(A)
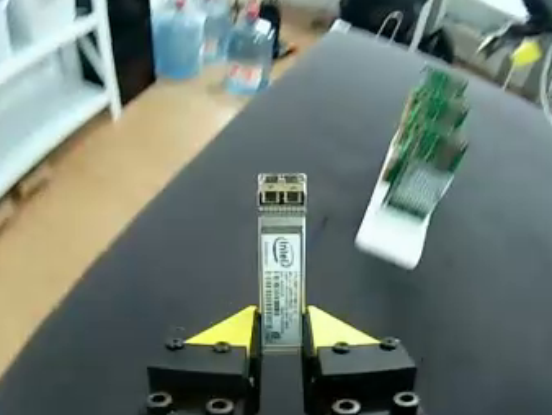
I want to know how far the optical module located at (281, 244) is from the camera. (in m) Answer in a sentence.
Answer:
Along the camera's viewing axis, the optical module located at (281, 244) is 0.102 metres out.
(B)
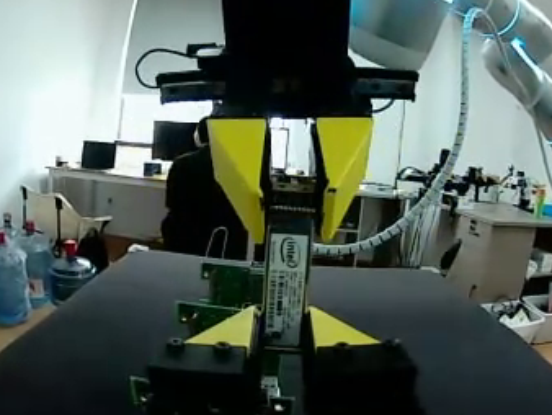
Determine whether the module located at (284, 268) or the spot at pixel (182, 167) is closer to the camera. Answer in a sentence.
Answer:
The nearer to the camera, of the module located at (284, 268) and the spot at pixel (182, 167), is the module located at (284, 268).
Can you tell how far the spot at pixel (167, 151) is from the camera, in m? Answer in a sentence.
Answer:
The distance between the lens and the spot at pixel (167, 151) is 2.810 metres.
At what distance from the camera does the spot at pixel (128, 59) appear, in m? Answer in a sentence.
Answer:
The spot at pixel (128, 59) lies at roughly 2.932 metres from the camera.
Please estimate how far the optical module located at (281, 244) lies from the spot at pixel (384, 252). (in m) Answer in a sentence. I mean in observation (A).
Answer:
The spot at pixel (384, 252) lies at a distance from the optical module located at (281, 244) of about 0.305 metres.
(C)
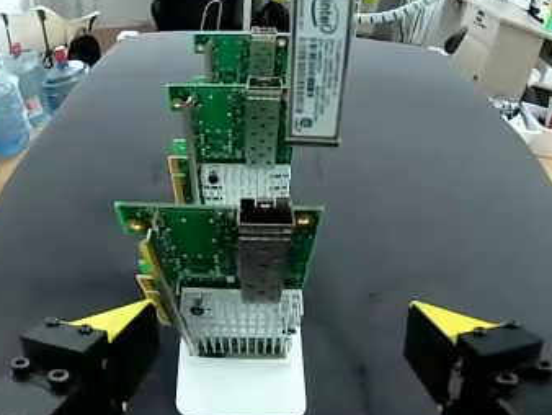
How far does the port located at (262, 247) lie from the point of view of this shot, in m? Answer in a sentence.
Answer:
From where the picture was taken, the port located at (262, 247) is about 0.102 metres away.
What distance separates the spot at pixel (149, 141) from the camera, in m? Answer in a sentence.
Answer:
The z-distance from the camera to the spot at pixel (149, 141) is 0.359 metres.
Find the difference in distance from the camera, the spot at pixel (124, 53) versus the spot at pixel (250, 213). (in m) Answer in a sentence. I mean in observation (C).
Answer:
Relative to the camera, the spot at pixel (124, 53) is deeper than the spot at pixel (250, 213) by 0.431 metres.
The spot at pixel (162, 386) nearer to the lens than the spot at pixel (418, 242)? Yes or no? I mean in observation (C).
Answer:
Yes.
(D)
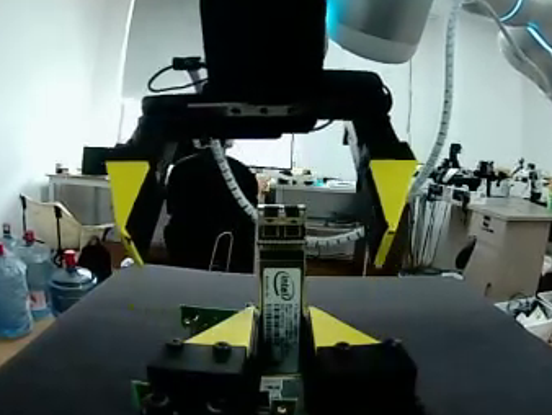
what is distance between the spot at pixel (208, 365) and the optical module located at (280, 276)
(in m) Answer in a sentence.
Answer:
The vector from the spot at pixel (208, 365) to the optical module located at (280, 276) has a length of 0.038 metres.
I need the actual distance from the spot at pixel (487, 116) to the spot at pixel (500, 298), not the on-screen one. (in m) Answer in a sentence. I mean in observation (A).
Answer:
Taking depth into account, the spot at pixel (487, 116) and the spot at pixel (500, 298) are 0.451 metres apart.
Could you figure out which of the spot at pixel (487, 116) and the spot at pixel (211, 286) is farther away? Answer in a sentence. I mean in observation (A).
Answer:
Between the spot at pixel (487, 116) and the spot at pixel (211, 286), the greater distance from the camera belongs to the spot at pixel (487, 116).
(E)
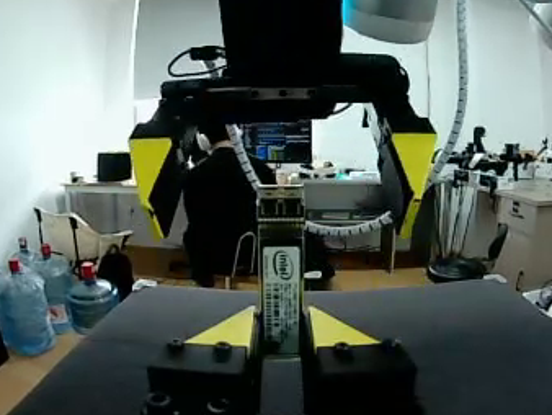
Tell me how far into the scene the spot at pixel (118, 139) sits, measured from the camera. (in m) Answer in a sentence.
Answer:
The spot at pixel (118, 139) appears at a camera distance of 3.021 metres.
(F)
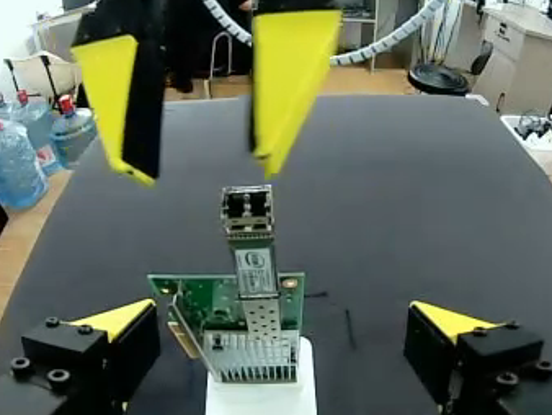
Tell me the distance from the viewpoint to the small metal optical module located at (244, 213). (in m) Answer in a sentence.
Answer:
The small metal optical module located at (244, 213) appears at a camera distance of 0.119 metres.
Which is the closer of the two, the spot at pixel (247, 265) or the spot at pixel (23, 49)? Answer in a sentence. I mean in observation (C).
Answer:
In the comparison between the spot at pixel (247, 265) and the spot at pixel (23, 49), the closer to the camera is the spot at pixel (247, 265).
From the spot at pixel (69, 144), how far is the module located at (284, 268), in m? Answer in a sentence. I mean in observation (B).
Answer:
The real-world distance between the spot at pixel (69, 144) and the module located at (284, 268) is approximately 3.264 metres.
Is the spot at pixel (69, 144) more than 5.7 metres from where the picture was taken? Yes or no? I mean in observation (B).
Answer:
No.
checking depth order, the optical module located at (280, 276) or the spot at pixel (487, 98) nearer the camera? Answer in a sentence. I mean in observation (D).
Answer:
Comparing the optical module located at (280, 276) and the spot at pixel (487, 98), the smaller distance from the camera belongs to the optical module located at (280, 276).
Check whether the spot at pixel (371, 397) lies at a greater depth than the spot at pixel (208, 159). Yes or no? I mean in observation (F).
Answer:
No.
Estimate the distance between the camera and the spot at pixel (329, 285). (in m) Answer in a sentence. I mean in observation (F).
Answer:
From where the picture was taken, the spot at pixel (329, 285) is about 0.301 metres away.
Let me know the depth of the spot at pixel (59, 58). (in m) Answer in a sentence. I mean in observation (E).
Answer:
The spot at pixel (59, 58) lies at roughly 2.181 metres from the camera.
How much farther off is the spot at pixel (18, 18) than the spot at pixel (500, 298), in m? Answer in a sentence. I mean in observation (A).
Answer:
The spot at pixel (18, 18) sits deeper in the scene than the spot at pixel (500, 298), by 0.534 metres.
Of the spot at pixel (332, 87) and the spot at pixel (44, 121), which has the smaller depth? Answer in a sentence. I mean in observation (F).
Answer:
For the spot at pixel (332, 87) versus the spot at pixel (44, 121), closer to the camera is the spot at pixel (44, 121).
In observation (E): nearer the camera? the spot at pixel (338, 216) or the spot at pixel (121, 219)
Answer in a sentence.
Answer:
From the camera's viewpoint, the closer of the spot at pixel (338, 216) and the spot at pixel (121, 219) is the spot at pixel (338, 216).
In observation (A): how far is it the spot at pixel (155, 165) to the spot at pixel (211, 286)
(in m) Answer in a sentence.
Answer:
As the crow flies, the spot at pixel (155, 165) to the spot at pixel (211, 286) is 1.229 metres.
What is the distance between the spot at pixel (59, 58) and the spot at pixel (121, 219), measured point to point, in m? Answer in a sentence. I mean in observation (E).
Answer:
Taking depth into account, the spot at pixel (59, 58) and the spot at pixel (121, 219) are 1.624 metres apart.
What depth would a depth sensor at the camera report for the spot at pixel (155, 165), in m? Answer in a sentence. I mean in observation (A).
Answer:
The z-distance from the camera to the spot at pixel (155, 165) is 1.438 metres.
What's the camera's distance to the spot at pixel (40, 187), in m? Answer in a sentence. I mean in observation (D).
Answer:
The depth at the spot at pixel (40, 187) is 2.277 metres.
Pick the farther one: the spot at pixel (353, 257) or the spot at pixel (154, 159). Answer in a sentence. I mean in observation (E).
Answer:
Of the spot at pixel (353, 257) and the spot at pixel (154, 159), the camera is farther from the spot at pixel (353, 257).
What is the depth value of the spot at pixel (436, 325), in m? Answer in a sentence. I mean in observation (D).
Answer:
The depth at the spot at pixel (436, 325) is 0.453 metres.
